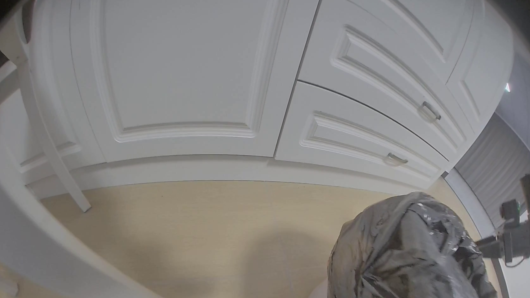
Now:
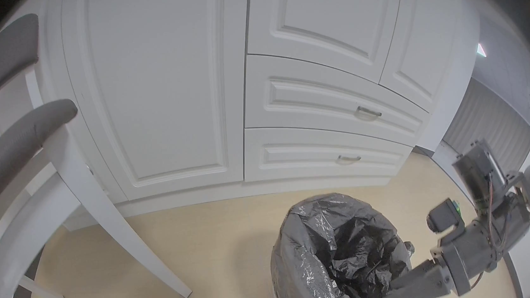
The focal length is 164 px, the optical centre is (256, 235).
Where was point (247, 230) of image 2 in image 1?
[270, 227]
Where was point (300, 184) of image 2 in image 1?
[337, 178]
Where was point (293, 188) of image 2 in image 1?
[328, 182]
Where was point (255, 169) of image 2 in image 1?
[292, 144]
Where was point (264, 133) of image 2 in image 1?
[319, 95]
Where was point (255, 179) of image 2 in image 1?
[289, 158]
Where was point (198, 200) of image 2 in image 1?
[203, 176]
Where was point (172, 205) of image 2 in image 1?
[166, 178]
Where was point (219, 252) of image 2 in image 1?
[229, 254]
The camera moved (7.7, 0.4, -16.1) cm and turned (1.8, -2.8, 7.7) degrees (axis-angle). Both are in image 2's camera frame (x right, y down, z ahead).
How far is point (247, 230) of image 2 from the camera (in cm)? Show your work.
Same point in image 1: (270, 227)
Lens distortion: small
Without the rotation = (270, 227) rotated by (-1.8, 2.8, -7.7) degrees = (277, 230)
Disparity in x = 277 − 247 = 30 px
Pixels from centre = 277 − 256 = 21 px
Depth = (focal length × move right − pixels from centre × move ahead) / disparity = (164 × 7.7 − 21 × (-16.1)) / 30 = (1262.8 − (-338.1)) / 30 = 1600.9 / 30 = 53.4 cm
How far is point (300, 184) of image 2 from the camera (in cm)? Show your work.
Same point in image 1: (337, 178)
Lens distortion: too large to triangulate
Depth ≈ 61.5 cm
